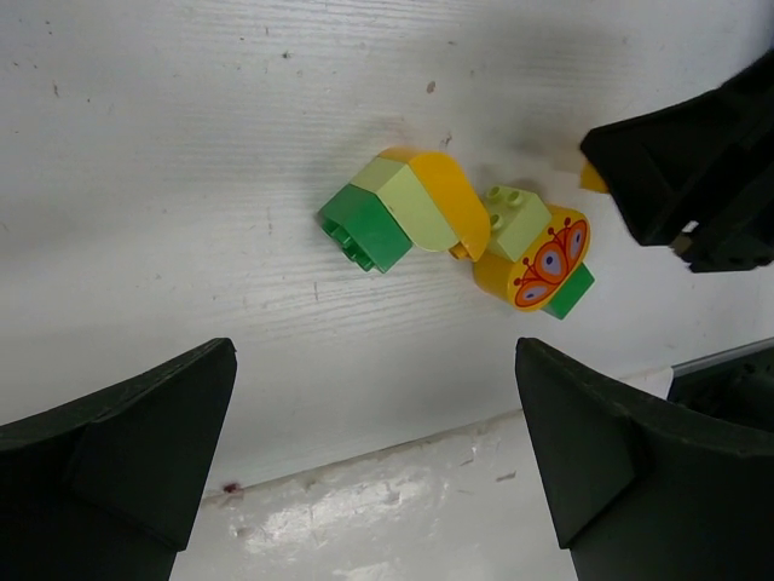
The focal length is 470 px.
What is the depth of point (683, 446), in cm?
6.5
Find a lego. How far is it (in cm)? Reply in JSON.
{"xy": [356, 218], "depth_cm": 20.0}
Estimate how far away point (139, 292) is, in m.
0.20
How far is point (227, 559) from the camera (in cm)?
26.8
